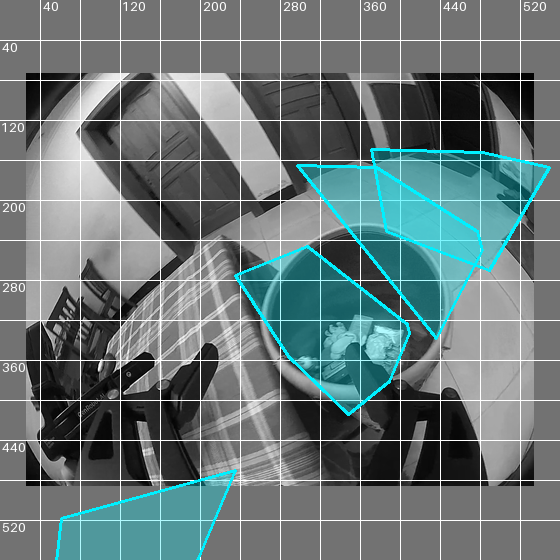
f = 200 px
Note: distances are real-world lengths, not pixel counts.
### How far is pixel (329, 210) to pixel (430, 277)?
49.0 in

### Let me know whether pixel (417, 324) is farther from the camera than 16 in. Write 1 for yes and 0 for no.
0

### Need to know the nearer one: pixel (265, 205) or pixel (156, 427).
pixel (156, 427)

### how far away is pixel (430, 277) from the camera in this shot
7.8 in

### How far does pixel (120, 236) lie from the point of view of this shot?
56.3 in

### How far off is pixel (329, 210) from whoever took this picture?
50.7 in

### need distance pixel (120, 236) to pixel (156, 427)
86.9 in

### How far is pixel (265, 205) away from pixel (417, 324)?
66.0 in

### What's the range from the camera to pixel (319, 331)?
15.9 in

